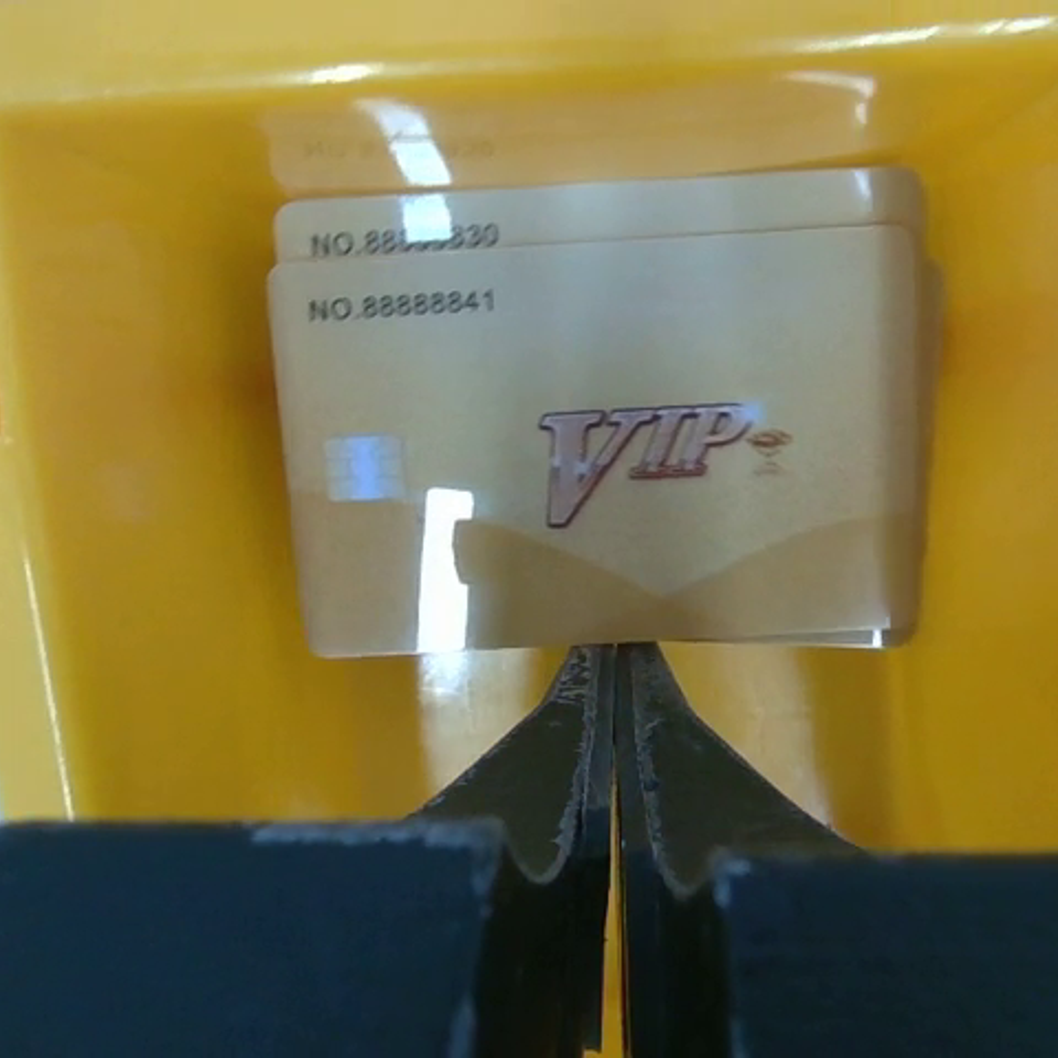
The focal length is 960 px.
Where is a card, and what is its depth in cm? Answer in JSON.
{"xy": [605, 424], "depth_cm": 12.3}
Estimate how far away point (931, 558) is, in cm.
13.4
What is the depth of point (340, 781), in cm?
16.0
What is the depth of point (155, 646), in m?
0.109
